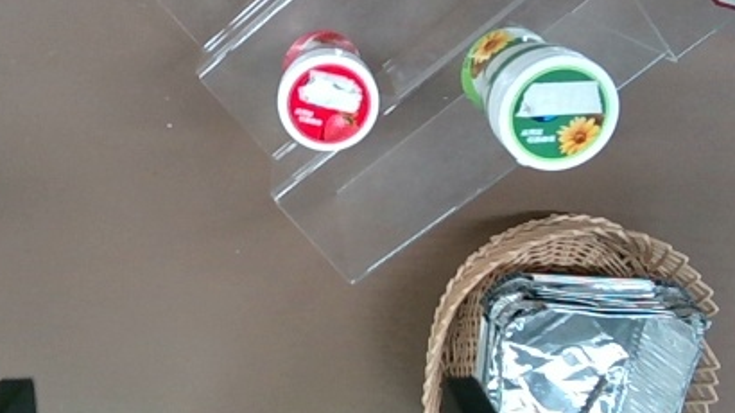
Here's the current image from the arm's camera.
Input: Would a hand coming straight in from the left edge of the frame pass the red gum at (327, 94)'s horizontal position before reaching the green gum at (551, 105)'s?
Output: Yes.
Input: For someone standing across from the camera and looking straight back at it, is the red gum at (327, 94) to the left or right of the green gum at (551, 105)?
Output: Right.
